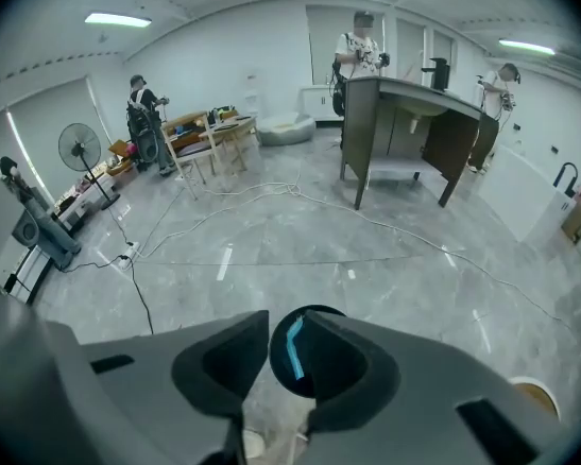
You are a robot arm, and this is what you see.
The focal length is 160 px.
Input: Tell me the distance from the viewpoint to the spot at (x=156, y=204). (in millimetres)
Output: 1366
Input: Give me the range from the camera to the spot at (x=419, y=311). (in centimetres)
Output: 52.3
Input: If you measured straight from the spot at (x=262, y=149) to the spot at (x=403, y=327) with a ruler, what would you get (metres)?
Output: 2.338
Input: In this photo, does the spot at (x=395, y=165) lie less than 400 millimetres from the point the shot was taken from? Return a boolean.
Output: false
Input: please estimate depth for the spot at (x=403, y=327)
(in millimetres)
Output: 496
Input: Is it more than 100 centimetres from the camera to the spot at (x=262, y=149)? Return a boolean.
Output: true
